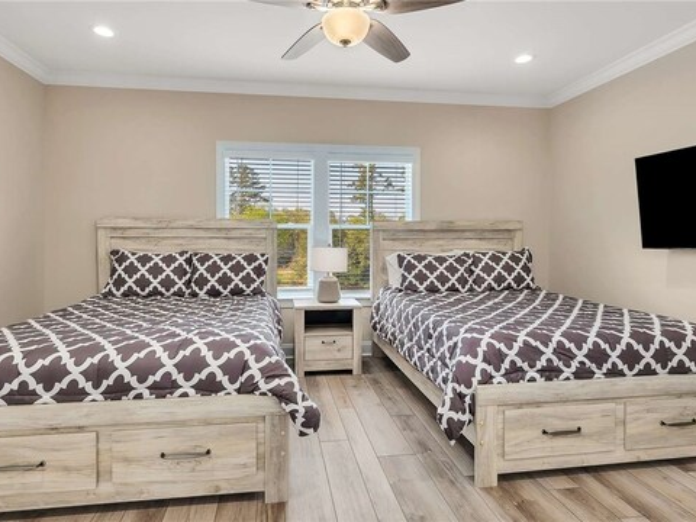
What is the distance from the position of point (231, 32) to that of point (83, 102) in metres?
1.66

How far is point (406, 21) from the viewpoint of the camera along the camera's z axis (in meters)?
2.85

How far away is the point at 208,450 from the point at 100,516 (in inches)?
19.3

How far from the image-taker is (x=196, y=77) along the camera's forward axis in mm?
3814

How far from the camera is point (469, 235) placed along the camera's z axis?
438 cm

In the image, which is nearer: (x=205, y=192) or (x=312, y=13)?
(x=312, y=13)

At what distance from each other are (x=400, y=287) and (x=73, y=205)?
9.38 ft

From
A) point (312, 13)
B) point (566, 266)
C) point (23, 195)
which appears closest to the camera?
point (312, 13)

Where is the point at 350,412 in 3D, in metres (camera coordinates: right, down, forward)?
(0.01, 0.99, 2.98)

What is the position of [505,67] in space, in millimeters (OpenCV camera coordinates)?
(1247, -1540, 3674)

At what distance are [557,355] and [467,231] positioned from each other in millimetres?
2311

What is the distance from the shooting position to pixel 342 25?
6.41ft

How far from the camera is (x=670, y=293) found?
3.17 metres

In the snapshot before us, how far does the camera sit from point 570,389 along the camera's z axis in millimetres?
2178

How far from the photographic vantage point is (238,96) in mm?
3987

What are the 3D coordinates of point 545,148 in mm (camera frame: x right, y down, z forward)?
(1936, -1103, 4545)

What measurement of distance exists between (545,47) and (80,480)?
12.4 feet

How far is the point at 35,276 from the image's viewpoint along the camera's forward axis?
3.69m

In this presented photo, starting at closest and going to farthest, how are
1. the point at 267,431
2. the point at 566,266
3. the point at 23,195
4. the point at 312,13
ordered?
the point at 267,431 → the point at 312,13 → the point at 23,195 → the point at 566,266

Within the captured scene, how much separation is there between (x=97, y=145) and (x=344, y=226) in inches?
88.3

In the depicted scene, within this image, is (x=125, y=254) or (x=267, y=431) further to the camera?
(x=125, y=254)

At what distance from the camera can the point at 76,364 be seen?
1.80 metres
